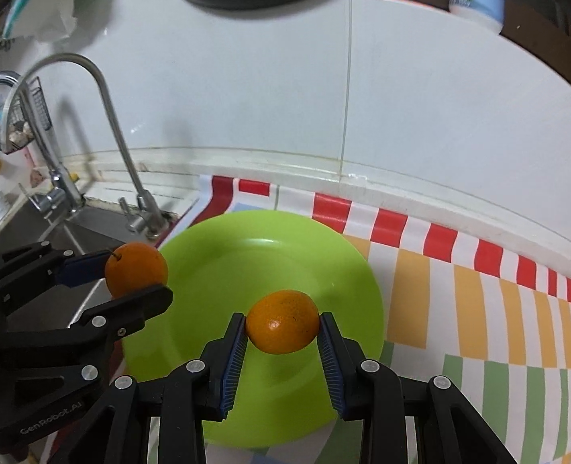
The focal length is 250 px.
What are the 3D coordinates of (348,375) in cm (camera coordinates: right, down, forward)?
(2.1, 4.7, 7.1)

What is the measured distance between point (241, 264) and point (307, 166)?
0.134 meters

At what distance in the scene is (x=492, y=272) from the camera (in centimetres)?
21.6

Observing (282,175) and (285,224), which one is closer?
(285,224)

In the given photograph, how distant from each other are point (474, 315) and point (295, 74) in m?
0.296

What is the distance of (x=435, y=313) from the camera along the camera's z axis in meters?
0.189

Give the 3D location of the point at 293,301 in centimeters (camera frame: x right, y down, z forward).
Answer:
(0.4, 3.1, 10.9)

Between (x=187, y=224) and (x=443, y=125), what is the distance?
305mm

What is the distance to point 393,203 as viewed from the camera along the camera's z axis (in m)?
0.255

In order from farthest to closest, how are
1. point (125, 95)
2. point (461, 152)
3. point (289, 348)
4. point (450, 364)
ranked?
point (125, 95), point (461, 152), point (450, 364), point (289, 348)

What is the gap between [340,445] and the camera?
0.118 metres

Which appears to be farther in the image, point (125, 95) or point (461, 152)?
point (125, 95)

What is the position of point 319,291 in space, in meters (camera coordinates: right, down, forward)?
(0.029, 0.051, 0.206)

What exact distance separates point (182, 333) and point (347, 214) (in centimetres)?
20.7

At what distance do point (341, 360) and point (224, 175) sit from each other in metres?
0.276

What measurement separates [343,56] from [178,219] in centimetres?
26.4

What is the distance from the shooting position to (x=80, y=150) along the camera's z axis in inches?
15.40

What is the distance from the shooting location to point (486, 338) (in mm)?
161

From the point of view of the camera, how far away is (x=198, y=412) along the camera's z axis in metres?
0.057

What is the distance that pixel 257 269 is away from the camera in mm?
226

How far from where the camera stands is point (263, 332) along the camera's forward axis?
103 millimetres

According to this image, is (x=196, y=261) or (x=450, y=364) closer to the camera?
(x=450, y=364)

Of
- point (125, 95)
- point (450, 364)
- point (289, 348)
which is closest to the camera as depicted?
point (289, 348)
